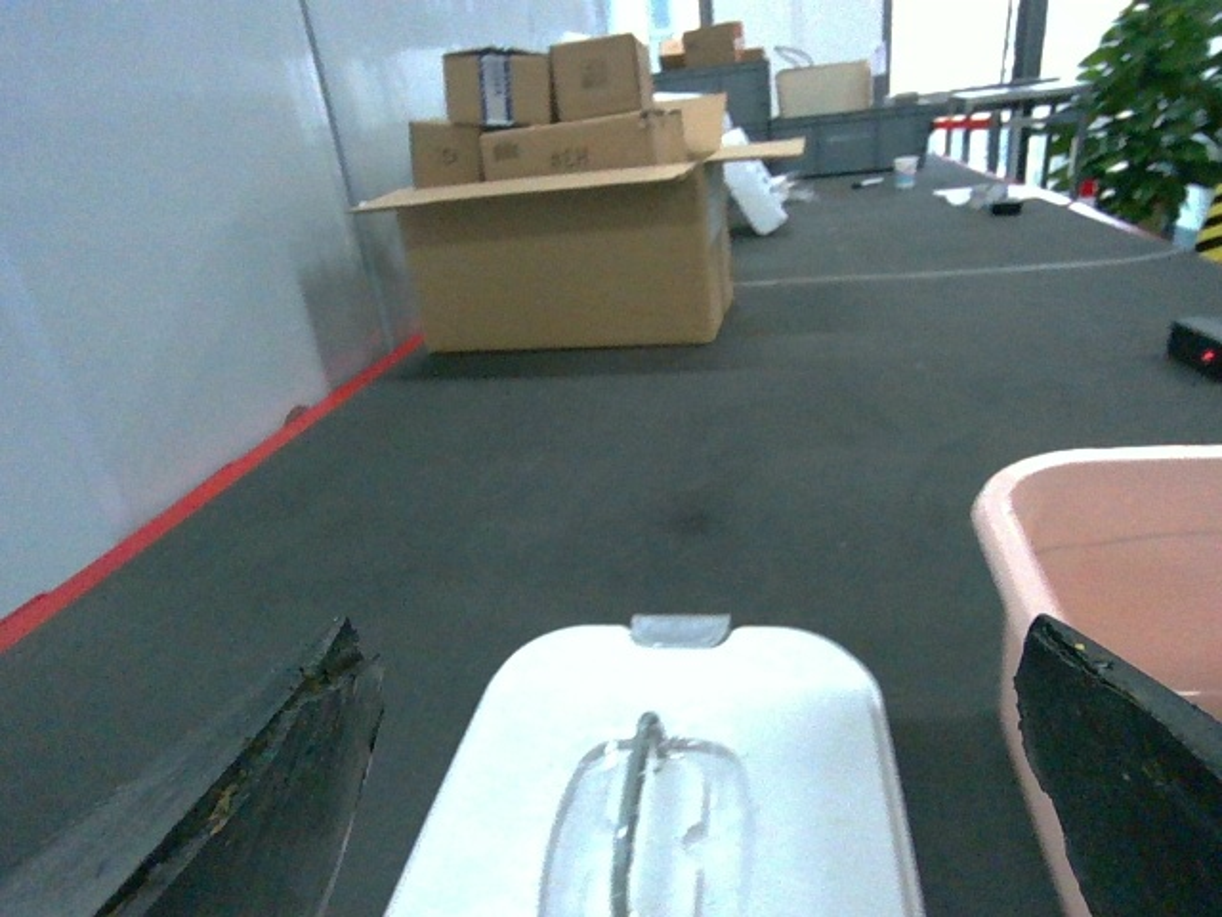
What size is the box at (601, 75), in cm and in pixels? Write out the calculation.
Actual span ≈ 13.7 cm
Edges: (554, 83), (649, 69)
Span in the image = sqrt((649 - 554)^2 + (83 - 69)^2) = 96 px
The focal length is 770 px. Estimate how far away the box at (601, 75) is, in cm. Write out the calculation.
Distance = focal length * actual span / span in the image = 770 * 13.7 / 96 = 109.9 cm
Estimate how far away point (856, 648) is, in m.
0.495
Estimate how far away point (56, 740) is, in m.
0.515
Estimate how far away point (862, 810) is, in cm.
37.6
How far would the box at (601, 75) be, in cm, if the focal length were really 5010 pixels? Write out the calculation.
Distance = focal length * actual span / span in the image = 5010 * 13.7 / 96 = 715.0 cm
